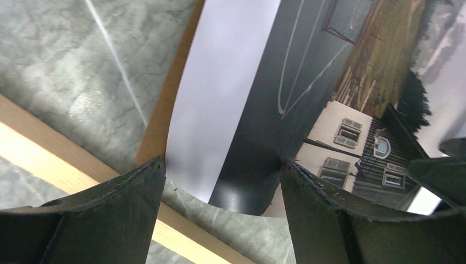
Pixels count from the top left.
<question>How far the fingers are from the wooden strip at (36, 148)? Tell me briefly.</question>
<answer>Something like 9.6 cm.</answer>
